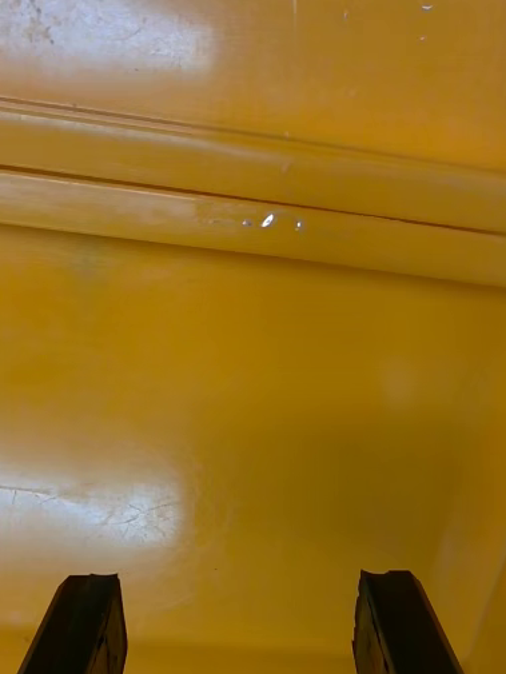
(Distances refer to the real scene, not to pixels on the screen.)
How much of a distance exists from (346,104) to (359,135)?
0.013m

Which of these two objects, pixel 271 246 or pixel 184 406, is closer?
pixel 271 246

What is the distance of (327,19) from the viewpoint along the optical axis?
0.633 ft

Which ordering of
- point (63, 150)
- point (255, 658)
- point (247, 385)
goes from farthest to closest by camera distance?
1. point (255, 658)
2. point (247, 385)
3. point (63, 150)

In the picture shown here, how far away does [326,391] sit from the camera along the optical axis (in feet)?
0.790

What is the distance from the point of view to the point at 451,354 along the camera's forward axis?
23.7 cm

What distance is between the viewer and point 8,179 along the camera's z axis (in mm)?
145

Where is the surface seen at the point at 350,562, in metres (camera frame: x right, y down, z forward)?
(0.051, 0.118, 0.273)

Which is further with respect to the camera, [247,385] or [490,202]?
[247,385]

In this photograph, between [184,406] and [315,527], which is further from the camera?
[315,527]

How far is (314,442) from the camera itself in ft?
0.817

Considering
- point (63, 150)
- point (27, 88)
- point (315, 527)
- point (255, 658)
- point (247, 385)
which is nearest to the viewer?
point (63, 150)

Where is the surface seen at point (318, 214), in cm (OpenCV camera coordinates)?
(1.9, -3.5, 15.1)

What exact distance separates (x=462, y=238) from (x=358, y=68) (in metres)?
0.087

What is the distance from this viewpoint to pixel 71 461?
0.811 ft

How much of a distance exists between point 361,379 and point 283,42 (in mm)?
142

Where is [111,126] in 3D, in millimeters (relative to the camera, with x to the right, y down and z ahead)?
(-39, -58, 144)

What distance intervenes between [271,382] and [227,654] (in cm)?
16.8

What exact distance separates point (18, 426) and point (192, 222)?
5.82 inches

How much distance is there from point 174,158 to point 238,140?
1.9 cm

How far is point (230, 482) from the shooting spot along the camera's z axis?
10.01 inches

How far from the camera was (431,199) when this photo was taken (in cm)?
15.1

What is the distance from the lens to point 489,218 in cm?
15.3
